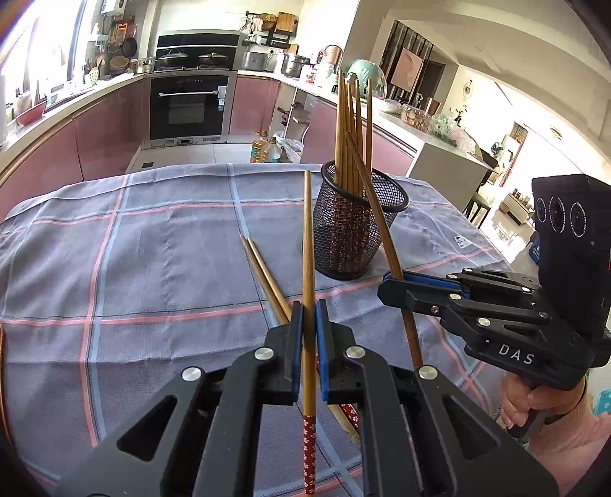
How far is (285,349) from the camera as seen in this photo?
8.2 cm

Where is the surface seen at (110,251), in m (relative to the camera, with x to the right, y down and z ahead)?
(-0.207, 0.004, 0.182)

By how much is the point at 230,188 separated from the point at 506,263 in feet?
1.787

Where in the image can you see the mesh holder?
[357, 226]

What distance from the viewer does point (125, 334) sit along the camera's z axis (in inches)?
5.37

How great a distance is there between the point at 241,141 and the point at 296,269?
2346 millimetres

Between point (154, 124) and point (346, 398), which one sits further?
point (154, 124)

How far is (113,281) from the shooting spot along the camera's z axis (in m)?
0.162

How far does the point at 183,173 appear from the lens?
0.294 meters

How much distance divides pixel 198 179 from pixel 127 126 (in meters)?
1.815

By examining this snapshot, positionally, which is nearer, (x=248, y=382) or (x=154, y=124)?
(x=248, y=382)

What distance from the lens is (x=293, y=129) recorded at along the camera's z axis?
1606mm

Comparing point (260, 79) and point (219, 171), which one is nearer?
point (219, 171)

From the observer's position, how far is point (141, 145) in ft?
5.534

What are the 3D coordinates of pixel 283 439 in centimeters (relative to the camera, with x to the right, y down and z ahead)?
(-1.6, 13.0, 12.0)

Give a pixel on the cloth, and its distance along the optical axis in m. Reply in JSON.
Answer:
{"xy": [153, 249], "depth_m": 0.203}

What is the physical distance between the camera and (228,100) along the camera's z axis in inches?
71.70

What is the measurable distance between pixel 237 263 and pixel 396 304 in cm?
15.2

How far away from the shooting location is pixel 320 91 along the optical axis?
111.7 cm
